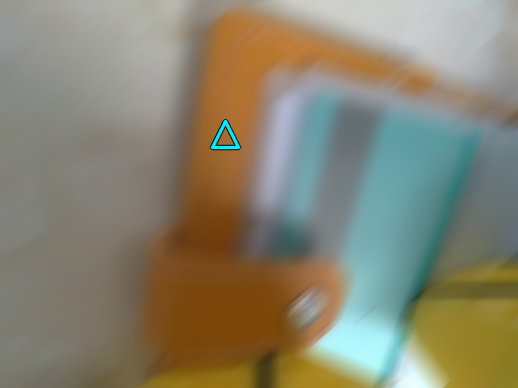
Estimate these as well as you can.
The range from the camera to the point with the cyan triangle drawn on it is 71 millimetres.
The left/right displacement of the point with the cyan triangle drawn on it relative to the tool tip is 8 millimetres to the left.
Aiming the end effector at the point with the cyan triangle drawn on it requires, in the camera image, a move up.
